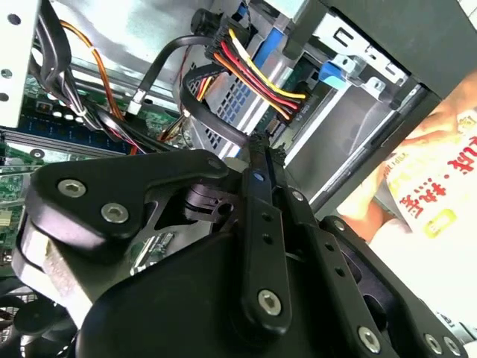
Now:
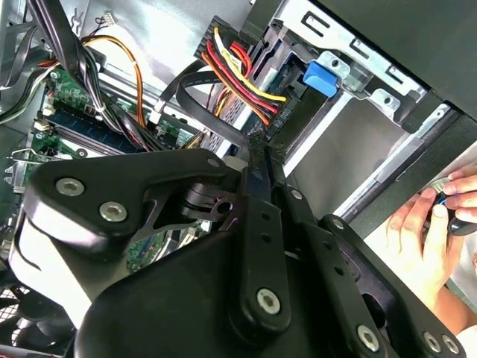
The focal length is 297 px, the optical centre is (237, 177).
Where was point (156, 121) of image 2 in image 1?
[135, 112]
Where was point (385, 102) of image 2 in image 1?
[375, 86]
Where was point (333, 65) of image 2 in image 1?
[343, 63]
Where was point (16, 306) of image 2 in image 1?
[11, 326]
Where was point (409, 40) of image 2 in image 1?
[407, 43]
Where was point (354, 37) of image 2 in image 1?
[369, 44]
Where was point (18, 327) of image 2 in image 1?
[21, 345]
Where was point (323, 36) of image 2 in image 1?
[347, 46]
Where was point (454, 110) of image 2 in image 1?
[423, 88]
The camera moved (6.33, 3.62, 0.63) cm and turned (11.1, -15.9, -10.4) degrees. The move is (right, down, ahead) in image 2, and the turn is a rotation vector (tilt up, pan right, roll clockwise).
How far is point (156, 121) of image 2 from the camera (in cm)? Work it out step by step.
In image 1: (135, 112)
Lens distortion: small
Without the rotation = (135, 112) rotated by (-11.1, 15.9, 10.4) degrees = (230, 163)
Shift in x = 230 − 156 = 74 px
Pixels from centre = 230 − 237 = -7 px
Depth = (focal length × move right − pixels from centre × move ahead) ÷ shift = (297 × 6.33 − (-7) × 0.63) ÷ 74 = (1880.01 − (-4.41)) ÷ 74 = 1884.42 ÷ 74 = 25.5 cm
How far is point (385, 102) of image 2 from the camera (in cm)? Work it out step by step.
In image 1: (375, 86)
Lens distortion: small
Without the rotation = (375, 86) rotated by (-11.1, 15.9, 10.4) degrees = (498, 173)
Shift in x = 498 − 385 = 113 px
Pixels from centre = 498 − 237 = 261 px
Depth = (focal length × move right − pixels from centre × move ahead) ÷ shift = (297 × 6.33 − 261 × 0.63) ÷ 113 = (1880.01 − 164.43) ÷ 113 = 1715.58 ÷ 113 = 15.2 cm
